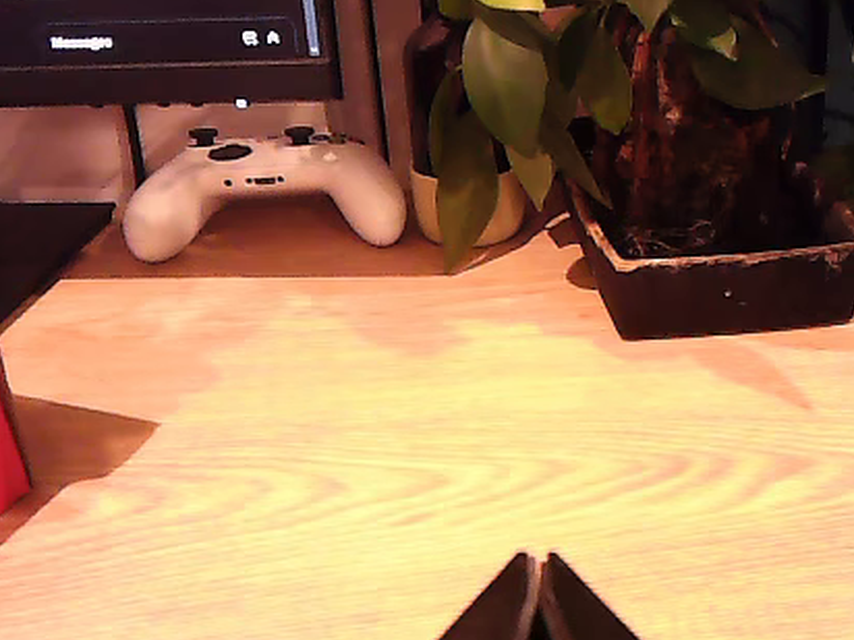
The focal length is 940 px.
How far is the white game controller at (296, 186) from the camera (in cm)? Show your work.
Physical size: about 14.9 cm
Edge pixels: (131, 198), (395, 179)
Size in the image = sqrt((395 - 131)^2 + (198 - 179)^2) = 265 px
Distance = focal length * physical size / size in the image = 940 * 14.9 / 265 = 52.9 cm
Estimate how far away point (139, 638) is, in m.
0.300
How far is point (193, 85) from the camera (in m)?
0.420
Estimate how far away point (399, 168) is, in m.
0.581
